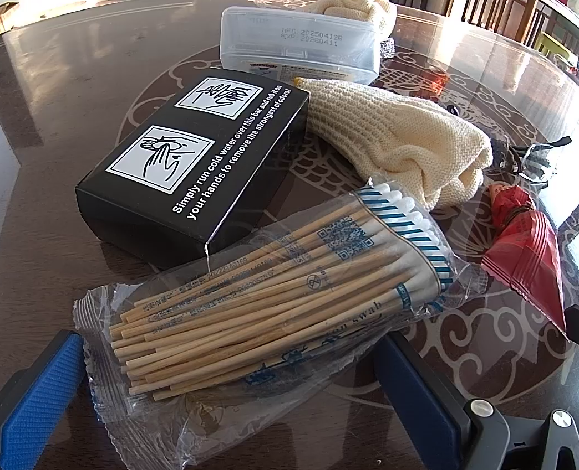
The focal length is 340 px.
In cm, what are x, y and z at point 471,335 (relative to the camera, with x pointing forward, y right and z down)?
(14.0, 8.7, 4.5)

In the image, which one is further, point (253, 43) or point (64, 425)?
point (253, 43)

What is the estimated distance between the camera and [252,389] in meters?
0.104

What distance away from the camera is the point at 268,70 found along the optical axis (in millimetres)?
189

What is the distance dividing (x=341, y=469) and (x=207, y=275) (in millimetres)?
86

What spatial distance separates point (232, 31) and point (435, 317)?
0.615 feet

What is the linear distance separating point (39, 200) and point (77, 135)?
5.8 centimetres

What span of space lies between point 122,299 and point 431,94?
0.290 m

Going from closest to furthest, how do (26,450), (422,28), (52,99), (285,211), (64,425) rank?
(26,450), (64,425), (285,211), (52,99), (422,28)

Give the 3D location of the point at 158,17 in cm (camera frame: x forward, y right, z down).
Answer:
(32.7, -14.3, -26.2)

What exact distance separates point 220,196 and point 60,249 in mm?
86

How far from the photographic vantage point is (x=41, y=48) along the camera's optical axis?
0.273 metres

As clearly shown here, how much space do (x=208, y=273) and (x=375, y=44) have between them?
16.3 centimetres

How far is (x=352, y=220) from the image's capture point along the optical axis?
0.398 feet

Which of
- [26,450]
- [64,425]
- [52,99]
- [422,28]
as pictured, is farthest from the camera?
[422,28]

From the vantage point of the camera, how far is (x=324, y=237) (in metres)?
0.118

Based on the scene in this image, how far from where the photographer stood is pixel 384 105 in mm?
164

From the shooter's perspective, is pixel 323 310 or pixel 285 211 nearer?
pixel 323 310

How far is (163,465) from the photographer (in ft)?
0.280

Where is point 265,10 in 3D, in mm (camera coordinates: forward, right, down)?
(171, -8, -132)

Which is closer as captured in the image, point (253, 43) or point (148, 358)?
point (148, 358)

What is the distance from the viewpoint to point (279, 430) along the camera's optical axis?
0.108 metres

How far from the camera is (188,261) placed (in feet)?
0.390
